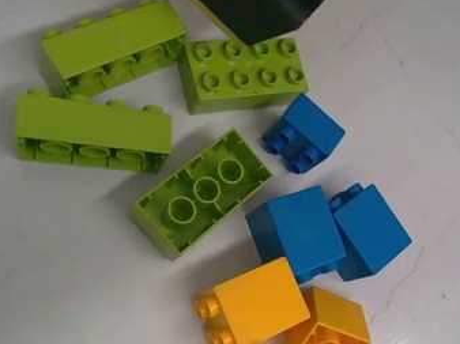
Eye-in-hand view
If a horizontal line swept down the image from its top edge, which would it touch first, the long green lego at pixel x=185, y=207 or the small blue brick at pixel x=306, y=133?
the small blue brick
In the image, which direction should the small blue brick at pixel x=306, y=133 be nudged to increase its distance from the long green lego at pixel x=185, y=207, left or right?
right
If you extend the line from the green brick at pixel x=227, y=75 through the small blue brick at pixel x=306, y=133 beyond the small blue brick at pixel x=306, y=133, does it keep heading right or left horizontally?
right
